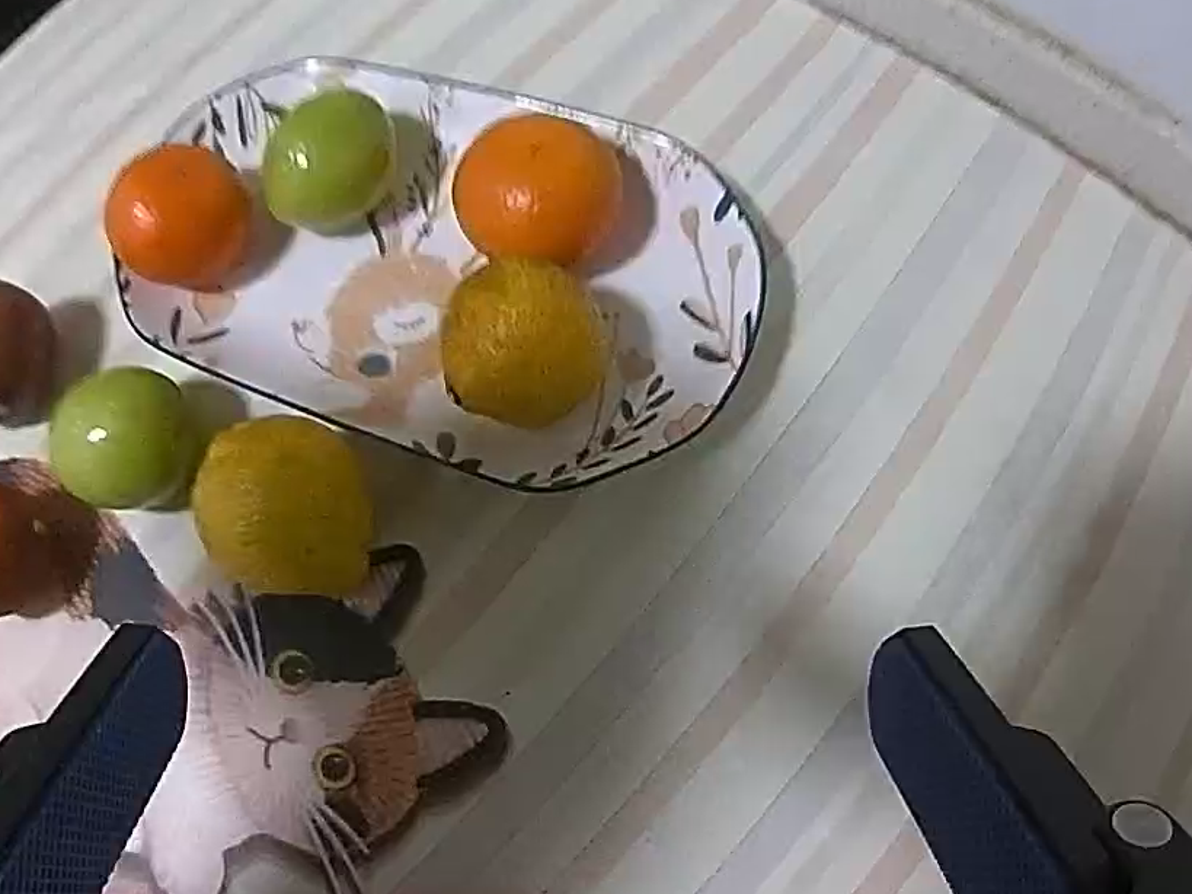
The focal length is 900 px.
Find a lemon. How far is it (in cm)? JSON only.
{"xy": [526, 345], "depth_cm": 29.2}
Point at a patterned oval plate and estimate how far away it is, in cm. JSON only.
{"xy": [331, 325], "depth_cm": 36.1}
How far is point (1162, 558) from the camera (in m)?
0.288
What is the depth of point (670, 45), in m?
0.412
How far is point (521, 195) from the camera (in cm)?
32.0
